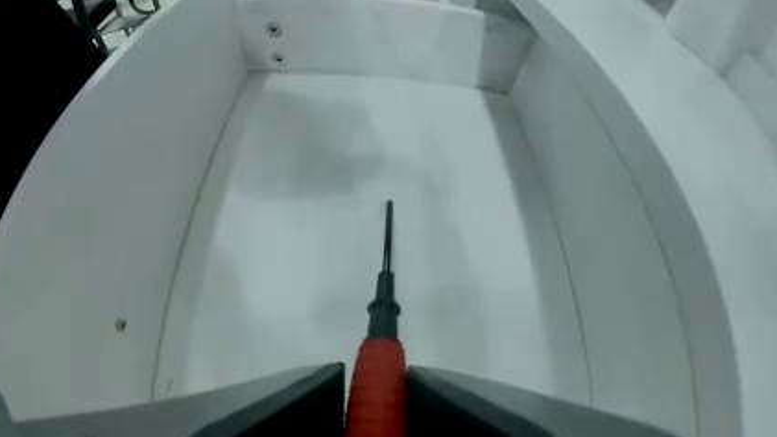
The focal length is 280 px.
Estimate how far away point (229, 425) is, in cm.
5.9
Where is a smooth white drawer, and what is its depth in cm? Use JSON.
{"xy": [264, 39], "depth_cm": 22.7}
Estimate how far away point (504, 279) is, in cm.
18.6
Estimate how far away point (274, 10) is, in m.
0.20
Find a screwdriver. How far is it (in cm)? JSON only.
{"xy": [379, 393], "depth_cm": 10.5}
